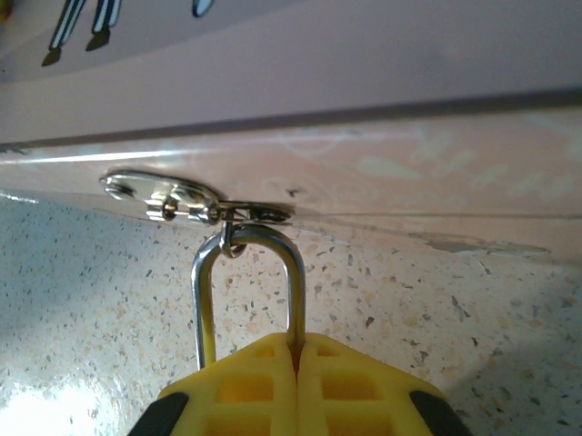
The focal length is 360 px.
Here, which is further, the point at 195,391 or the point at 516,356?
the point at 516,356

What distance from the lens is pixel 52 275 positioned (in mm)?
202

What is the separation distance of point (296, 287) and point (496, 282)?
0.184ft

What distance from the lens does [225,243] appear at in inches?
3.06

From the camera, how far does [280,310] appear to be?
0.126 m

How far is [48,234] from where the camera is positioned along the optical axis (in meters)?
0.214

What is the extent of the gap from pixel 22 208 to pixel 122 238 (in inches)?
4.53

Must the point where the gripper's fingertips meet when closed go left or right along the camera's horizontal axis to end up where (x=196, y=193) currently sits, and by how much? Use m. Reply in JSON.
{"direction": "left", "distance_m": 0.019}

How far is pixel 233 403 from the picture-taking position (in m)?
0.061

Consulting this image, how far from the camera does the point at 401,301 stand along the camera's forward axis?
0.107 metres

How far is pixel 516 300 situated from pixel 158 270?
0.451ft

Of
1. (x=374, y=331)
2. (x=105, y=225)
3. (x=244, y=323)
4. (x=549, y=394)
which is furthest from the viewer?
(x=105, y=225)

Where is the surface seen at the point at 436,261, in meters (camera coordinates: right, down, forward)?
(0.042, 0.012, 0.105)

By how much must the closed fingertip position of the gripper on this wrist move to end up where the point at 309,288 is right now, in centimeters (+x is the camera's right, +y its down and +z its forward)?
(0.5, -1.2, 2.9)

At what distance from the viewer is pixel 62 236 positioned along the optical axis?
0.206 m

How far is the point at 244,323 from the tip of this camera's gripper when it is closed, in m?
0.044

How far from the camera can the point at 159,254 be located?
0.162 m

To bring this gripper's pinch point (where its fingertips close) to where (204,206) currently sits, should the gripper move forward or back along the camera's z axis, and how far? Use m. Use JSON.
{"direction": "back", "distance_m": 0.023}

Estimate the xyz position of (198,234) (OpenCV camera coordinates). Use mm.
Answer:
(-40, 6, 153)

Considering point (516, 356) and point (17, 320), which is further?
point (17, 320)

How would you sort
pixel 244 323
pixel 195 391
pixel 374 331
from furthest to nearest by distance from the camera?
pixel 244 323
pixel 374 331
pixel 195 391

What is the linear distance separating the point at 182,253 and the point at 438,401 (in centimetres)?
12.1

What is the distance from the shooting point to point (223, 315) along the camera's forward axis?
5.41 inches

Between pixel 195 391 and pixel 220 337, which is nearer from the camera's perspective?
pixel 195 391

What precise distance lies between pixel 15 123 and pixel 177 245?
90 millimetres

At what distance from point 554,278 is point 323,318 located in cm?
6.5

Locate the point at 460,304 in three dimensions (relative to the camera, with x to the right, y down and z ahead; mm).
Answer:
(47, 23, 99)
